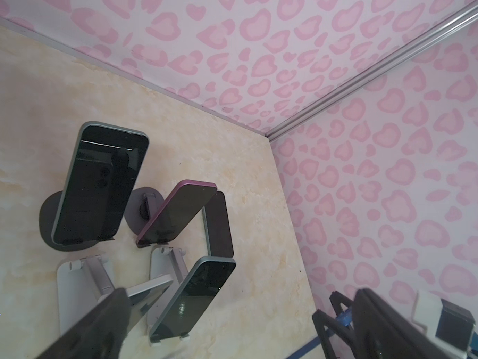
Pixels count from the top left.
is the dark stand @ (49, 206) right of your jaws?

No.

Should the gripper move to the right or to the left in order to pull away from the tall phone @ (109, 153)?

Right.

